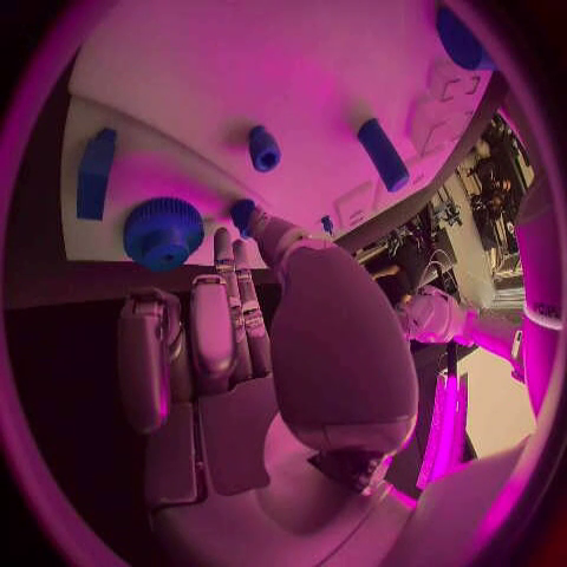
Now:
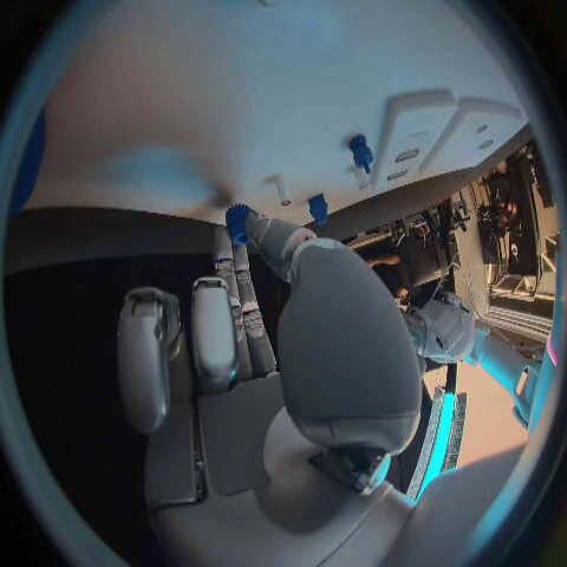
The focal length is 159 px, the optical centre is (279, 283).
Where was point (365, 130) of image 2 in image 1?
[327, 213]
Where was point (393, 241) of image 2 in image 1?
[391, 252]
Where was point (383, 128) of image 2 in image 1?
[336, 209]
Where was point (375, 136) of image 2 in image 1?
[333, 213]
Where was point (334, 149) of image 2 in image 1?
[313, 225]
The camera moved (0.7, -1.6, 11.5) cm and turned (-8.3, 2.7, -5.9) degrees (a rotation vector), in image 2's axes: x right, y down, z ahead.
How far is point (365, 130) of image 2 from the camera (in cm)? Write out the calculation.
In image 1: (327, 213)
Lens distortion: too large to triangulate
Depth by eye ≈ 7.9 cm
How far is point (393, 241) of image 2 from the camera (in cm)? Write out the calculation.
In image 1: (391, 252)
Lens distortion: too large to triangulate
Depth by eye ≈ 121.0 cm
